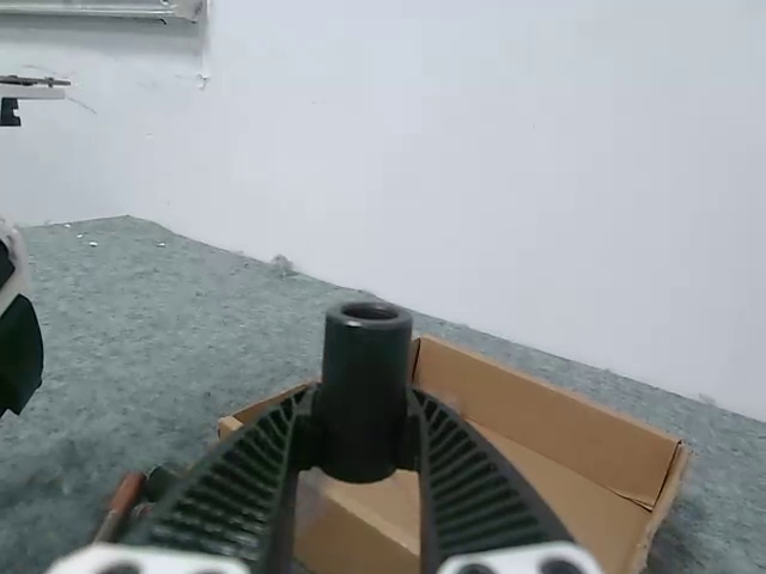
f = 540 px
Question: What does the black sleeve measure across? Measure in inches. Number only.
Answer: 0.7

Question: How long is the black sleeve physically? Measure in inches. Number only.
Answer: 1.5

Question: Distance of the black sleeve from the lens? Measure in inches. Number only.
Answer: 4.1

